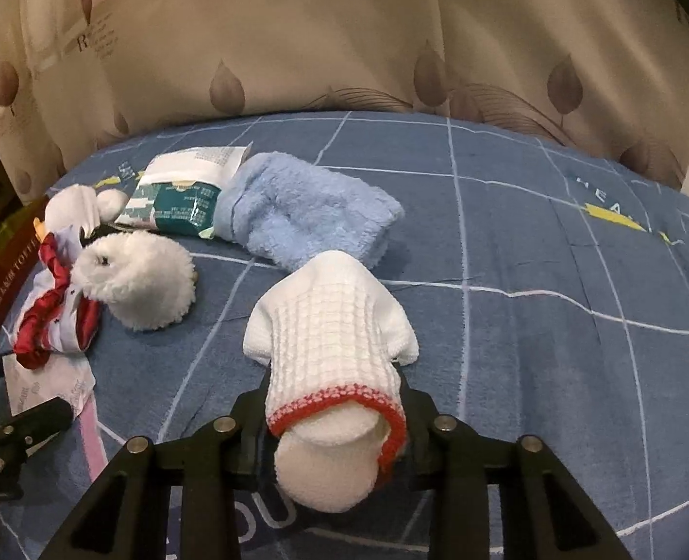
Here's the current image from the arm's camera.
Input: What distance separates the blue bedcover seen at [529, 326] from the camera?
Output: 132 mm
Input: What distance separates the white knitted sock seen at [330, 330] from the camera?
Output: 90 mm
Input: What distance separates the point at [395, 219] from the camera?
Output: 135 mm
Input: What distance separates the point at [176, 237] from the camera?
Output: 198 mm
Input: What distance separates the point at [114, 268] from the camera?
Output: 108 mm
